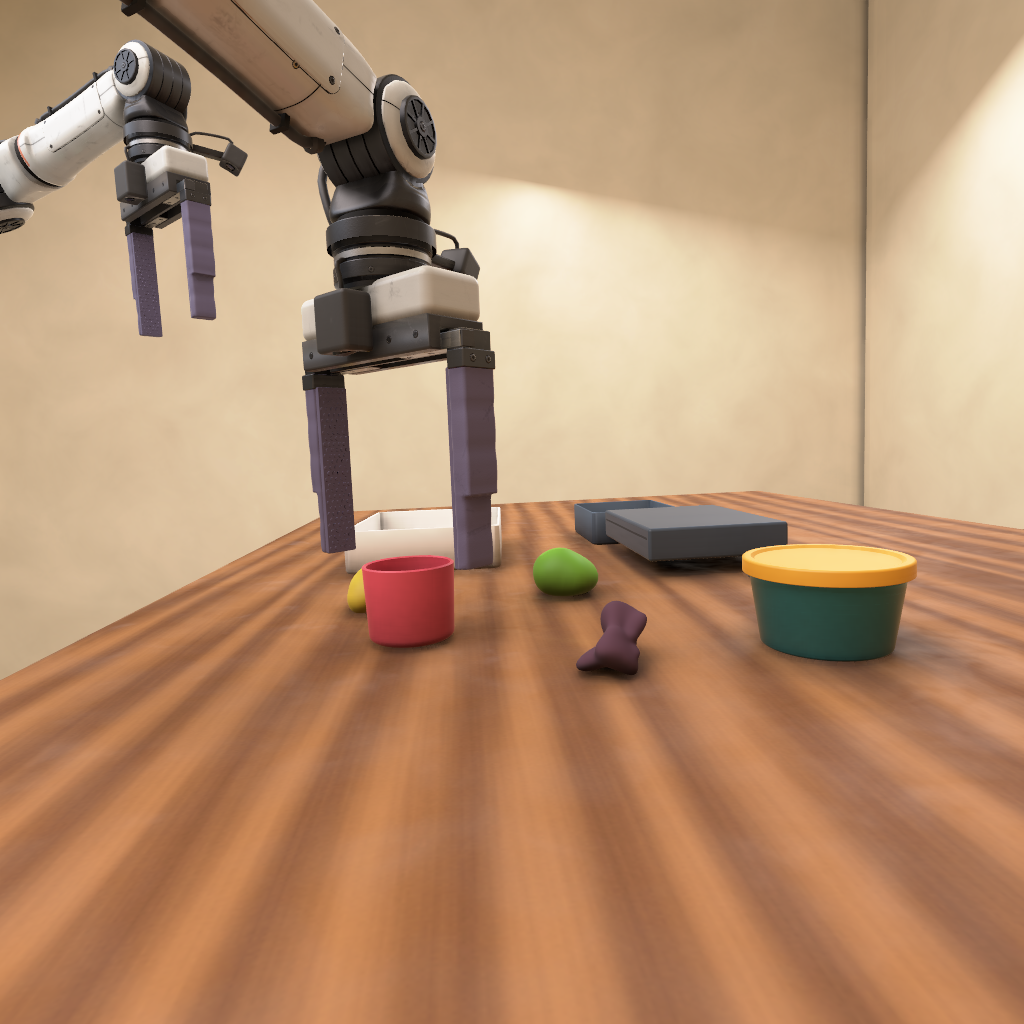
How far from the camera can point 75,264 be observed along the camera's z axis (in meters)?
2.232

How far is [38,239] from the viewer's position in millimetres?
2216

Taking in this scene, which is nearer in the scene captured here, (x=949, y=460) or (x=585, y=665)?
(x=585, y=665)

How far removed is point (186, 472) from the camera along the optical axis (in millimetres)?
2326

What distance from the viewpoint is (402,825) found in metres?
0.225

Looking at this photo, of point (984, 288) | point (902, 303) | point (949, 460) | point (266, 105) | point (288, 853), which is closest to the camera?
point (288, 853)

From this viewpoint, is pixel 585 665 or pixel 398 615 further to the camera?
pixel 398 615

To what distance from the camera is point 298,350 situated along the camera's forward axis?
231.7 cm

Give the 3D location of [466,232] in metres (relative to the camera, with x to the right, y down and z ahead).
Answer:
(-0.158, -0.970, 2.324)

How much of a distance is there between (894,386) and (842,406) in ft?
0.687

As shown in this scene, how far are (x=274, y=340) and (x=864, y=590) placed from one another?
2287mm

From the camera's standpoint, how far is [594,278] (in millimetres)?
2375

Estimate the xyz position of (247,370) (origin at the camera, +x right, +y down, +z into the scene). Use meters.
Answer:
(-0.913, -0.488, 2.309)

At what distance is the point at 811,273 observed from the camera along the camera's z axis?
2436mm

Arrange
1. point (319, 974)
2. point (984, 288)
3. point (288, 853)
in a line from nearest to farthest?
point (319, 974), point (288, 853), point (984, 288)

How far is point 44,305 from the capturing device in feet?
7.338

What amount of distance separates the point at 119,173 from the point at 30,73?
211.4cm

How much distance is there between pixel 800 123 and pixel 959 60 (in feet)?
1.703

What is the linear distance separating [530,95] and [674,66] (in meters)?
0.516

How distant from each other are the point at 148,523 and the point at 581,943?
2.517 metres

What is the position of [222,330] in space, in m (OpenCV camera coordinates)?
(-0.991, -0.621, 2.290)

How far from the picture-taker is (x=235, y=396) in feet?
7.593

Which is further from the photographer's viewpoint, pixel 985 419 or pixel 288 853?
pixel 985 419
